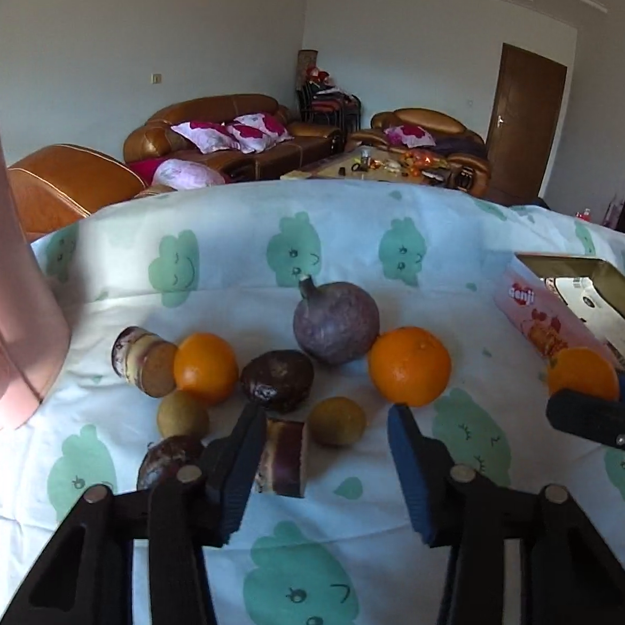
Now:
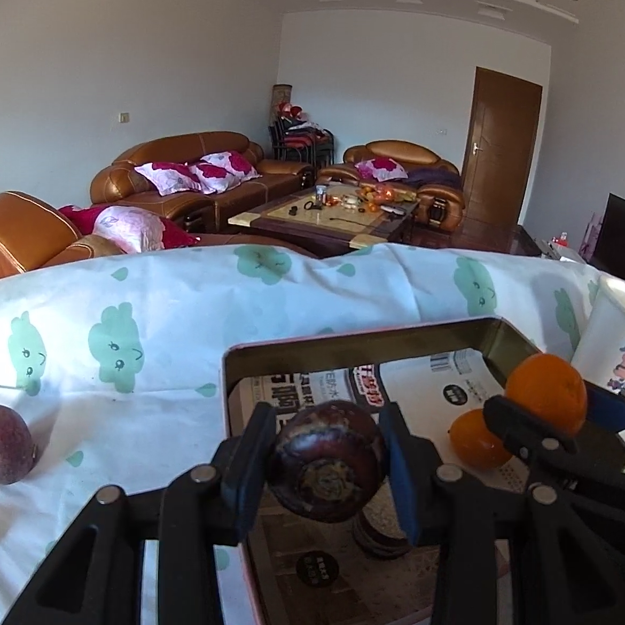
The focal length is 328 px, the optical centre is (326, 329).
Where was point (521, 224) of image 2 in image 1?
[541, 196]
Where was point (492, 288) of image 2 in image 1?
[593, 243]
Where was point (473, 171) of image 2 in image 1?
[496, 142]
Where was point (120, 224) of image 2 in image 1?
[184, 176]
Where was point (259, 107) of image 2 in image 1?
[286, 71]
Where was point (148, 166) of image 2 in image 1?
[185, 125]
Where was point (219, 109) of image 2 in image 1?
[248, 72]
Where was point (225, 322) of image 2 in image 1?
[479, 241]
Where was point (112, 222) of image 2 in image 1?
[174, 174]
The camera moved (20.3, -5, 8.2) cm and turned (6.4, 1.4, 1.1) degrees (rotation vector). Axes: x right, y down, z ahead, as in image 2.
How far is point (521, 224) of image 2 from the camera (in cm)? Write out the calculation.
In image 1: (541, 196)
Lens distortion: too large to triangulate
Depth by eye: about 360.8 cm
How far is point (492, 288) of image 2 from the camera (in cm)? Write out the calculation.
In image 1: (593, 243)
Lens distortion: too large to triangulate
Depth by eye: about 25.6 cm
